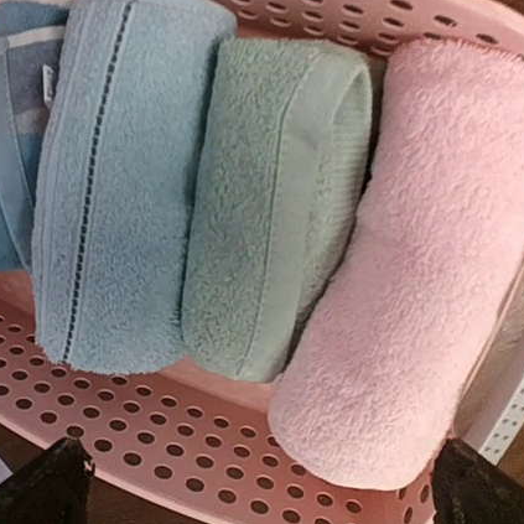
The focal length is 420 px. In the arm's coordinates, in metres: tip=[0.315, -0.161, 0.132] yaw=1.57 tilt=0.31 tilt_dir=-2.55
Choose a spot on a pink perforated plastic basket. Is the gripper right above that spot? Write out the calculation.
Pink perforated plastic basket: at (179, 436)
Spot straight below the gripper: (286, 374)
Error right in the image ≈ -0.052 m
Error up in the image ≈ -0.050 m
Image right, in the arm's axes = (cos(yaw), sin(yaw)) = (cos(1.57), sin(1.57)) = (0.001, 1.000)
Image up, in the arm's axes = (-sin(yaw), cos(yaw)) = (-1.000, 0.001)
Move = error right × image right + error up × image up = -0.052 × (0.001, 1.000) + (-0.050) × (-1.000, 0.001) = (0.050, -0.052) m
Target = tip + move = (0.315, -0.161) + (0.050, -0.052) = (0.365, -0.213) m
Length of the move = √(0.050² + (-0.052)²) = 0.072 m
Lined up (within 0.02 m)? 0.072 ≥ 0.02, so no
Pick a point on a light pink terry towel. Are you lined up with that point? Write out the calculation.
Light pink terry towel: at (397, 335)
Spot straight below the gripper: (286, 374)
Error right in the image ≈ 0.036 m
Error up in the image ≈ 0.021 m
Image right, in the arm's axes = (cos(yaw), sin(yaw)) = (cos(1.57), sin(1.57)) = (0.001, 1.000)
Image up, in the arm's axes = (-sin(yaw), cos(yaw)) = (-1.000, 0.001)
Move = error right × image right + error up × image up = 0.036 × (0.001, 1.000) + 0.021 × (-1.000, 0.001) = (-0.021, 0.036) m
Target = tip + move = (0.315, -0.161) + (-0.021, 0.036) = (0.294, -0.125) m
Length of the move = √((-0.021)² + 0.036²) = 0.042 m
Lined up (within 0.02 m)? 0.042 ≥ 0.02, so no
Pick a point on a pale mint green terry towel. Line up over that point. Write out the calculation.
Pale mint green terry towel: at (284, 160)
Spot straight below the gripper: (286, 374)
Error right in the image ≈ -0.002 m
Error up in the image ≈ 0.075 m
Image right, in the arm's axes = (cos(yaw), sin(yaw)) = (cos(1.57), sin(1.57)) = (0.001, 1.000)
Image up, in the arm's axes = (-sin(yaw), cos(yaw)) = (-1.000, 0.001)
Move = error right × image right + error up × image up = -0.002 × (0.001, 1.000) + 0.075 × (-1.000, 0.001) = (-0.075, -0.002) m
Target = tip + move = (0.315, -0.161) + (-0.075, -0.002) = (0.240, -0.163) m
Length of the move = √((-0.075)² + (-0.002)²) = 0.075 m
Lined up to begin with (within 0.02 m)? 0.075 ≥ 0.02, so no
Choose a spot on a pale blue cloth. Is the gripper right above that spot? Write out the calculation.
Pale blue cloth: at (126, 126)
Spot straight below the gripper: (286, 374)
Error right in the image ≈ -0.056 m
Error up in the image ≈ 0.088 m
Image right, in the arm's axes = (cos(yaw), sin(yaw)) = (cos(1.57), sin(1.57)) = (0.001, 1.000)
Image up, in the arm's axes = (-sin(yaw), cos(yaw)) = (-1.000, 0.001)
Move = error right × image right + error up × image up = -0.056 × (0.001, 1.000) + 0.088 × (-1.000, 0.001) = (-0.088, -0.056) m
Target = tip + move = (0.315, -0.161) + (-0.088, -0.056) = (0.227, -0.217) m
Length of the move = √((-0.088)² + (-0.056)²) = 0.104 m
Lined up (within 0.02 m)? 0.104 ≥ 0.02, so no
